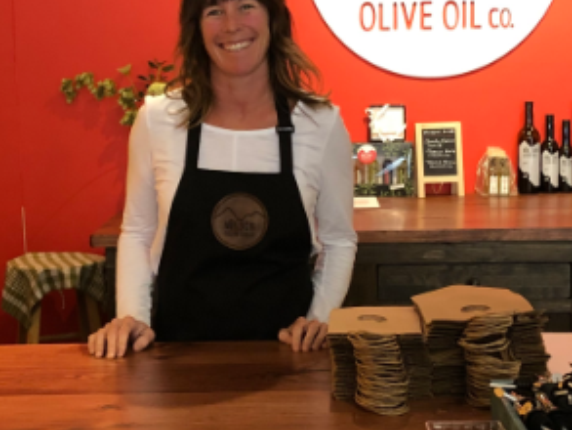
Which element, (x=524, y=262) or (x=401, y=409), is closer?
(x=401, y=409)

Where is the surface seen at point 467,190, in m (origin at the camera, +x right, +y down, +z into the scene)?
(0.75, -0.10, 3.99)

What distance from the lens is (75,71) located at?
12.9 ft

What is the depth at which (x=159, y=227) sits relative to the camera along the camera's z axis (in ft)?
7.46

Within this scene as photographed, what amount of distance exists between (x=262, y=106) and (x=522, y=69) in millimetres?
1939

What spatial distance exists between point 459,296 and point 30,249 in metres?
2.73

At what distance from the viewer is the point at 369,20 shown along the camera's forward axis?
12.7ft

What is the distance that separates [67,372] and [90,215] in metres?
2.26

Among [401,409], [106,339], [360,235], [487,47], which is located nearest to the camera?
[401,409]

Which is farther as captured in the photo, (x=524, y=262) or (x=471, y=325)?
(x=524, y=262)

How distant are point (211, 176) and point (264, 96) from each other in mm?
242

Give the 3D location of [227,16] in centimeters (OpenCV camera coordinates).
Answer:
(-13, -44, 213)

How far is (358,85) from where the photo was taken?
154 inches

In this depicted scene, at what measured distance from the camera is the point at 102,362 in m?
1.87

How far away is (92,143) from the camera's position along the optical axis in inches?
156

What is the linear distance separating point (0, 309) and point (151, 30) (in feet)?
4.43

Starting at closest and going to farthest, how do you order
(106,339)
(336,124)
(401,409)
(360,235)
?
(401,409), (106,339), (336,124), (360,235)

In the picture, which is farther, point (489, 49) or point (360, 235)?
point (489, 49)

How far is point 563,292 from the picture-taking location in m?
3.22

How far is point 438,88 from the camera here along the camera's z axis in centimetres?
392

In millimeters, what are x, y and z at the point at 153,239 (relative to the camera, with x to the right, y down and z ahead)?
(-321, 58, 2320)

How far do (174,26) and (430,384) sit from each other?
8.62 feet

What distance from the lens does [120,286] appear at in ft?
7.34
